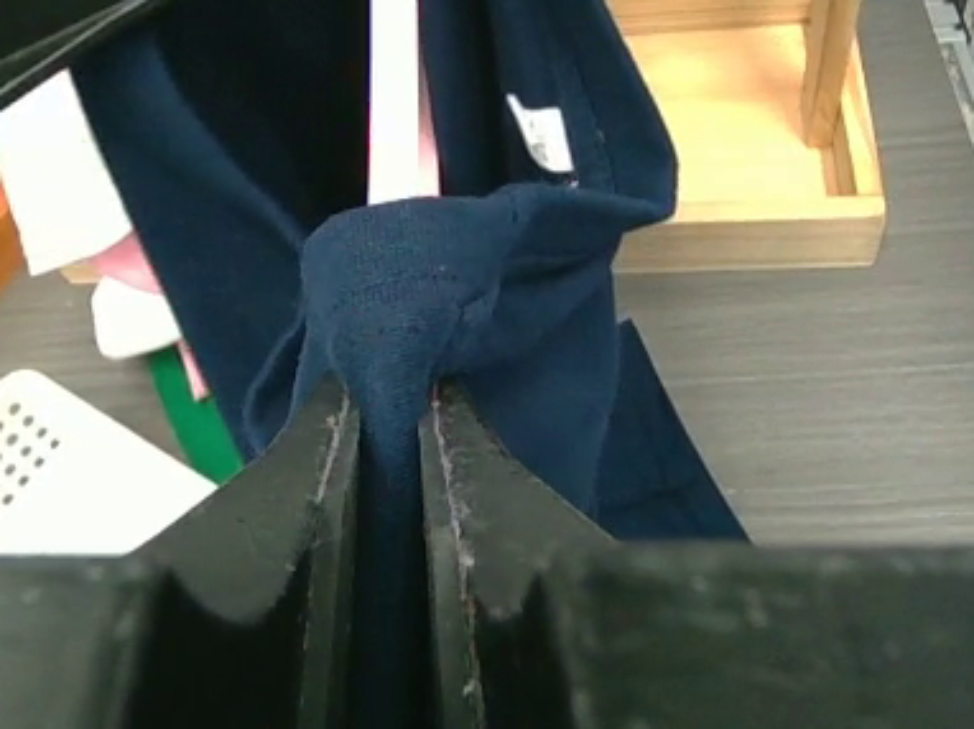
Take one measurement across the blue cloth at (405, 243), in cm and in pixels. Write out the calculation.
Actual span ≈ 10.8 cm
Edges: (180, 321), (672, 151)
Span in pixels = √((672 - 180)² + (321 - 151)²) = 521 px
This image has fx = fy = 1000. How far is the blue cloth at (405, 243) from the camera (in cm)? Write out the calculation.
Depth = focal length × actual span / span in pixels = 1000 × 10.8 / 521 = 20.7 cm
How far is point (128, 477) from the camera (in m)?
0.642
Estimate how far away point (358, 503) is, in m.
0.115
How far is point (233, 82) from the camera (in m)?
0.211
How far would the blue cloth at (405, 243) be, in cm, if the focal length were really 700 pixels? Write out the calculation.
Depth = focal length × actual span / span in pixels = 700 × 10.8 / 521 = 14.5 cm
